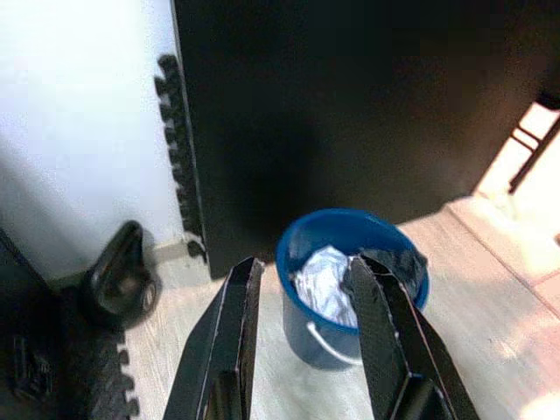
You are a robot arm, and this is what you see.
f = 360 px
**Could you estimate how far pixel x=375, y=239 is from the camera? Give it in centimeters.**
80.0 centimetres.

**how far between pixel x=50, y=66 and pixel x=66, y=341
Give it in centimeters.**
59.2 centimetres.

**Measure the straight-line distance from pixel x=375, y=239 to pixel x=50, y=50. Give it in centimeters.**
69.3 centimetres.

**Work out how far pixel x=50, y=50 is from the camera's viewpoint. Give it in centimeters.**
54.1 centimetres.

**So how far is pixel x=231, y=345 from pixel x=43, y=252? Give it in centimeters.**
91.7 centimetres.

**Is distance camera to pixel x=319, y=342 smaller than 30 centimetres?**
No.

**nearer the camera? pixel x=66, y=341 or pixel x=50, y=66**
Pixel x=50, y=66.

